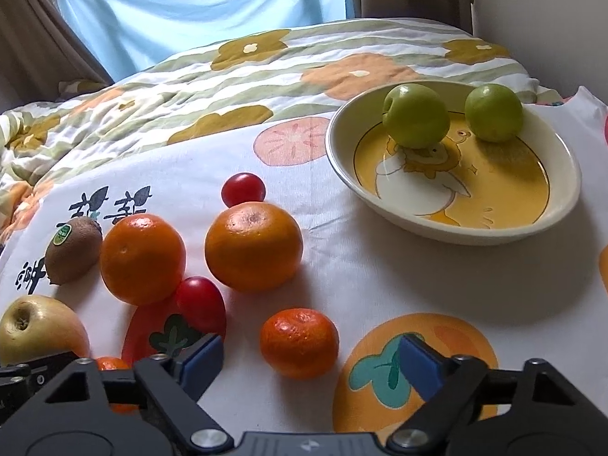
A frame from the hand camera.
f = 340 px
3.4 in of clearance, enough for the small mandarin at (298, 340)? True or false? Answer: True.
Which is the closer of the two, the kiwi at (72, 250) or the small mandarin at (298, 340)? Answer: The small mandarin.
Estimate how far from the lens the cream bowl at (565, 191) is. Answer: 190 mm.
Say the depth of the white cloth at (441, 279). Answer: 199 mm.
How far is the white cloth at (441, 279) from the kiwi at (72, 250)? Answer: 278 mm.
